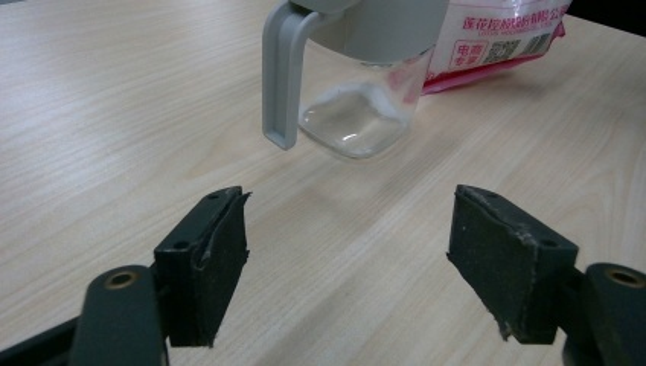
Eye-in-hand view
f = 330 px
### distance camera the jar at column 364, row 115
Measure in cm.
21.0 cm

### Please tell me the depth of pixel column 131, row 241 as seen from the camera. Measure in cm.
16.5 cm

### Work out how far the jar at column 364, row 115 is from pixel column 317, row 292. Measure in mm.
113 mm

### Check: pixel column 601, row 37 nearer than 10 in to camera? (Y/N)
N

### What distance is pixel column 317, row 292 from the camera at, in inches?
6.1 in

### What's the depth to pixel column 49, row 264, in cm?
15.3 cm

